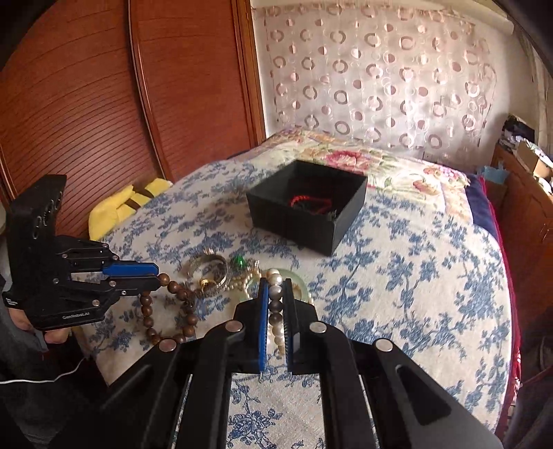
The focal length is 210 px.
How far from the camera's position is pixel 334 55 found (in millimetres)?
1400

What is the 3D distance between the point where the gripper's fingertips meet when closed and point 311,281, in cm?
11.3

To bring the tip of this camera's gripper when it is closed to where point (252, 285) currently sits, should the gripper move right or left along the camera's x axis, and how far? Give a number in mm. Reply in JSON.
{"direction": "left", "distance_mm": 26}

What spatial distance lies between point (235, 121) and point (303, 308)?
135.6 cm

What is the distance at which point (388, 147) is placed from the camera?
5.712 feet

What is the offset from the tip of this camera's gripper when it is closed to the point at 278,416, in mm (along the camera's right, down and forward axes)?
(1, 117, 0)

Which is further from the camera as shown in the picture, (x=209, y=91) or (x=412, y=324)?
(x=209, y=91)

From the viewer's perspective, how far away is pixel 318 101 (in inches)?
71.37

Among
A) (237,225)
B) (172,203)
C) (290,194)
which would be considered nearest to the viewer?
(237,225)

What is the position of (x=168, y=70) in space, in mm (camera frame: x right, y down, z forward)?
(-498, -756, 680)

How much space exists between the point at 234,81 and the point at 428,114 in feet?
5.393

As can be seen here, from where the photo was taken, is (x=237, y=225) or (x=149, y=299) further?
(x=237, y=225)

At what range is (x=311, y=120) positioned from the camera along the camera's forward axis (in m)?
1.987

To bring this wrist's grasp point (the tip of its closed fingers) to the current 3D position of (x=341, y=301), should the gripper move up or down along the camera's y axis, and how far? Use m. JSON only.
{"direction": "down", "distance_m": 0.036}

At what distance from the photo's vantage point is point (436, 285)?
0.654 ft

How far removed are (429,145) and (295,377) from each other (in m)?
2.161

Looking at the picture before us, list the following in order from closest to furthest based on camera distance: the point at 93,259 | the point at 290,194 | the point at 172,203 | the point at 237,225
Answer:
1. the point at 93,259
2. the point at 237,225
3. the point at 290,194
4. the point at 172,203

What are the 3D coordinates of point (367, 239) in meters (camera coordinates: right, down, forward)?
(0.124, 0.009, 0.270)

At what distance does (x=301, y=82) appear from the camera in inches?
68.74

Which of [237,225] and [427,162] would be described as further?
[427,162]

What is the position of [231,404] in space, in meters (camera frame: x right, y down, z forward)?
(-0.038, 0.150, 0.138)

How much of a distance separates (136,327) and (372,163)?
4.069ft

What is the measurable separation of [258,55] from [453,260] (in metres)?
2.491

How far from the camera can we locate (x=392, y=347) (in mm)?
63

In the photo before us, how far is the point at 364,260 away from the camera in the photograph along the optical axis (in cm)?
24.6

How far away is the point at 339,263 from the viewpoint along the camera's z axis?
24.7 centimetres

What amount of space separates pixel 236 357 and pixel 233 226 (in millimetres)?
263
